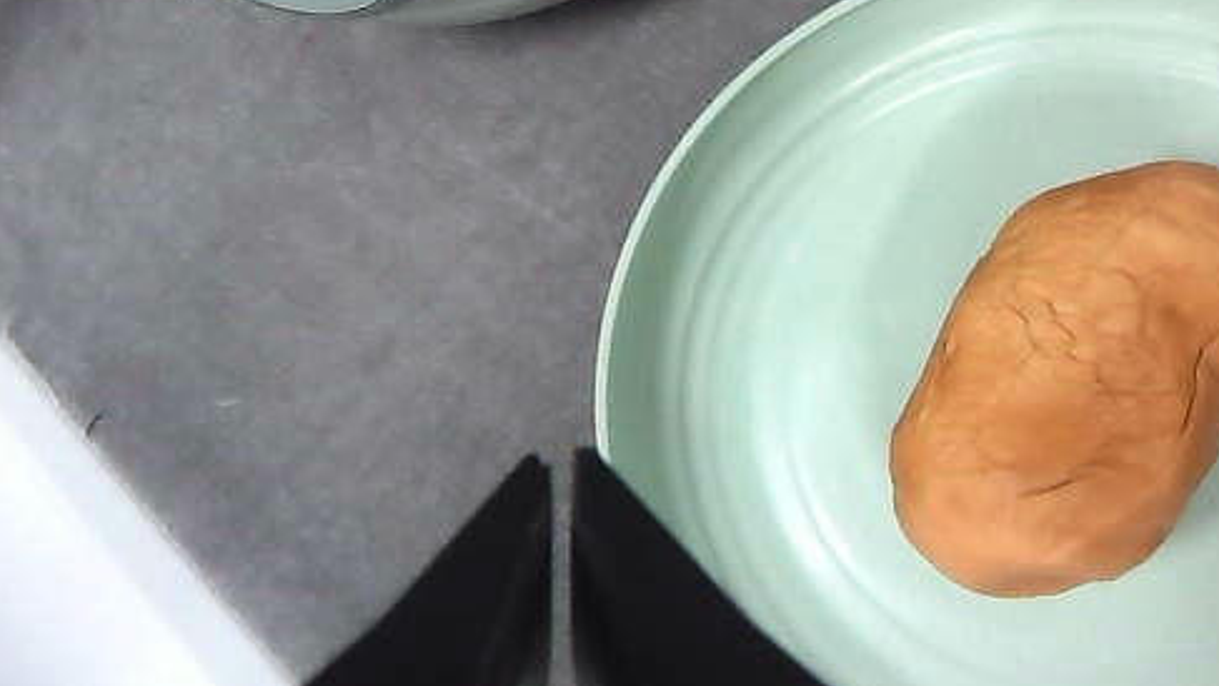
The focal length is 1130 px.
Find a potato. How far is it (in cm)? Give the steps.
Position in the image: (1105, 341)
Edge pixels: (973, 590), (1199, 163)
Apparent size = sqrt((1199 - 973)**2 + (590 - 163)**2) = 483 px
Real size ~ 9.0 cm
Depth = focal length * real size / apparent size = 1130 * 9.0 / 483 = 21.1 cm
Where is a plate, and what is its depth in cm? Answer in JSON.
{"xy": [817, 221], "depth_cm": 28.0}
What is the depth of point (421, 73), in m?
0.347
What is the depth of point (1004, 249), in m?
0.214
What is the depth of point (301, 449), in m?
0.329
